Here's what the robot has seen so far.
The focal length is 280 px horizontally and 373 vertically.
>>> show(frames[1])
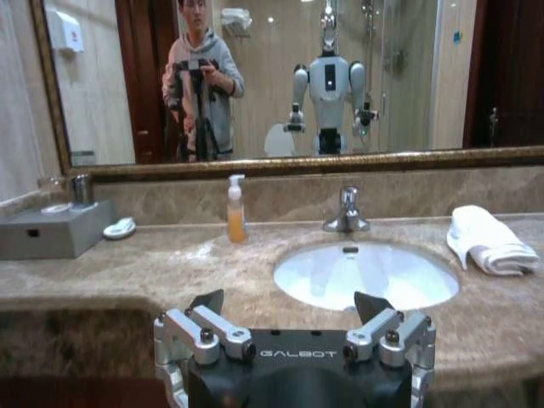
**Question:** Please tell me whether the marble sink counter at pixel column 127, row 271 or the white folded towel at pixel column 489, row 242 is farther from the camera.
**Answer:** The marble sink counter

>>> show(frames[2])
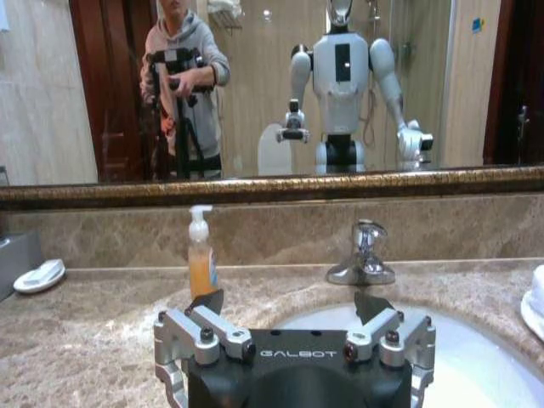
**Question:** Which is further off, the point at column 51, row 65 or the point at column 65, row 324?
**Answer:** The point at column 51, row 65

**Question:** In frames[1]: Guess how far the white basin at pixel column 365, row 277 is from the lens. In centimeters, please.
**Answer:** 70.3 centimetres

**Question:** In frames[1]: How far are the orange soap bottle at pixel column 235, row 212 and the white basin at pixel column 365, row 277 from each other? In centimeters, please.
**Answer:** 36.7 centimetres

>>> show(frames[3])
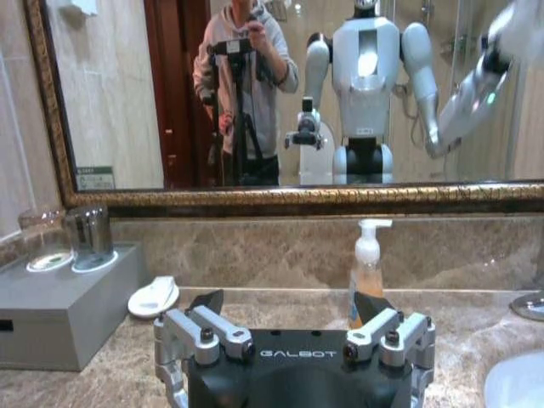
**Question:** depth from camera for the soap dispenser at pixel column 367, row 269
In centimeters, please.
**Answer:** 40.7 centimetres

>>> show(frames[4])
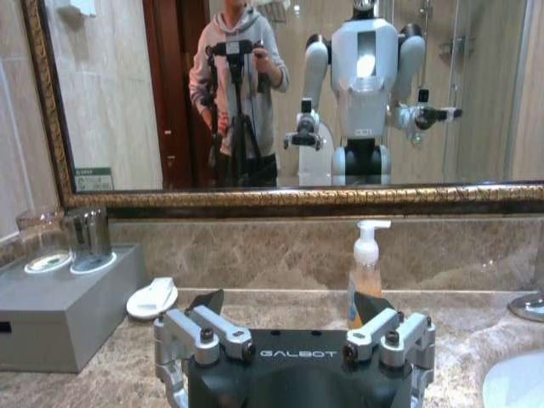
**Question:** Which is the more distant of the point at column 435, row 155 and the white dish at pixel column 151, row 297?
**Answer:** The point at column 435, row 155

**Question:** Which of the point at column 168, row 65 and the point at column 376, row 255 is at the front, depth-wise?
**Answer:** The point at column 376, row 255

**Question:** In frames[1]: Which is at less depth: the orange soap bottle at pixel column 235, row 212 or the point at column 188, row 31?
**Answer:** The orange soap bottle at pixel column 235, row 212

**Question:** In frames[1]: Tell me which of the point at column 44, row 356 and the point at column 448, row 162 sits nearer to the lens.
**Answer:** The point at column 44, row 356

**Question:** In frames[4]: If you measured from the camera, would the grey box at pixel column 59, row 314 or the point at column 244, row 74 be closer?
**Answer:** The grey box at pixel column 59, row 314

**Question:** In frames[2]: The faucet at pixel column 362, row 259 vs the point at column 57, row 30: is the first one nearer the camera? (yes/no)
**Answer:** Yes

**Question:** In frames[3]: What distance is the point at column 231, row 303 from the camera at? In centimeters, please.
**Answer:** 50.4 centimetres

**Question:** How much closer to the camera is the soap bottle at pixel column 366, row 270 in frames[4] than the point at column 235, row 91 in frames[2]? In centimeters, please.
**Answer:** 212.3 centimetres

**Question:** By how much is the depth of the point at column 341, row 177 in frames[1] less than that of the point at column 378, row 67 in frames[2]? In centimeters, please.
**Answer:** 32.0 centimetres

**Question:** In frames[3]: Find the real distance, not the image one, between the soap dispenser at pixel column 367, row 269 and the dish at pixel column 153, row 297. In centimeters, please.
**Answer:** 36.6 centimetres

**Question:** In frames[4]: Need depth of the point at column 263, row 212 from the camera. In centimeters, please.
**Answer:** 50.9 centimetres

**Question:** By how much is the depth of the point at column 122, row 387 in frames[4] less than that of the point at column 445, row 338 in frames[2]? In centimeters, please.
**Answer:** 8.8 centimetres

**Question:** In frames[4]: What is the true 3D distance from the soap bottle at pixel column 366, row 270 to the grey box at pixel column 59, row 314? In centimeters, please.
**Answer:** 43.6 centimetres

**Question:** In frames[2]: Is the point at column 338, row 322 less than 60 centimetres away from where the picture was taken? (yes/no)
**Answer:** Yes

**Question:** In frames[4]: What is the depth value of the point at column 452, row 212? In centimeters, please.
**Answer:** 47.6 centimetres

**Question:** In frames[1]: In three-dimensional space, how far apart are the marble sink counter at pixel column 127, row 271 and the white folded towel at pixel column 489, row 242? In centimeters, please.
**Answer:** 80.1 centimetres

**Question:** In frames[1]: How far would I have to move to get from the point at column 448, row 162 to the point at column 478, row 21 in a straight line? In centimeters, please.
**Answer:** 125.9 centimetres

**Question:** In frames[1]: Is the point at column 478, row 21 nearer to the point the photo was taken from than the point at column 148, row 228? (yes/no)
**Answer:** No

